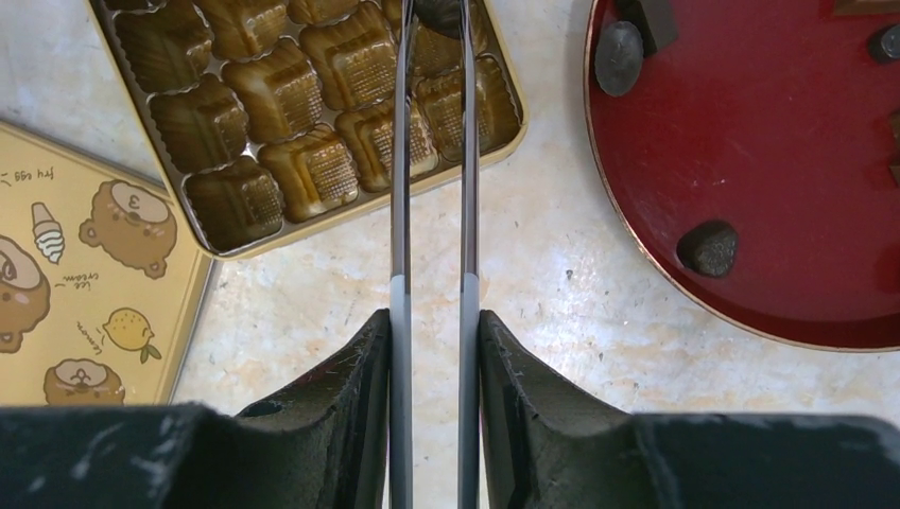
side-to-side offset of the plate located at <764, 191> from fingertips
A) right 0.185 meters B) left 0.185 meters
A
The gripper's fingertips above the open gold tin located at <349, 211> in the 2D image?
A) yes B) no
B
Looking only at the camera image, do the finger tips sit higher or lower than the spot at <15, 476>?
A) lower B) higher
B
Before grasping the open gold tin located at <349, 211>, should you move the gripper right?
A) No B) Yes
A
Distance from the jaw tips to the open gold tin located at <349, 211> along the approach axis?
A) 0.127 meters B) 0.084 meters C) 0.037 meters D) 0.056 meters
B
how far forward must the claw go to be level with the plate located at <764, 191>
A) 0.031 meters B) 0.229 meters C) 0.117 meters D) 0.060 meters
C
